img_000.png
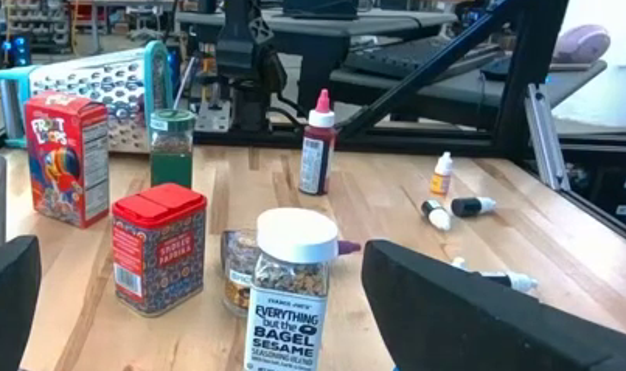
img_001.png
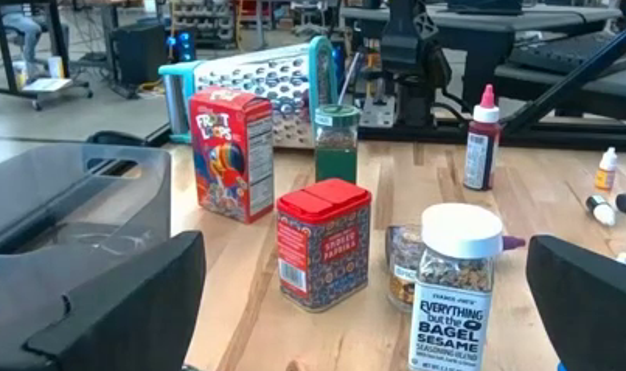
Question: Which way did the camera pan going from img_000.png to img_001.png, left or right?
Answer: left

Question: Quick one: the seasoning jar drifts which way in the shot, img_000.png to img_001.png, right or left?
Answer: right

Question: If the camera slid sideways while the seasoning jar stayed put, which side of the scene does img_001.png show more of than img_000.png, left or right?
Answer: left

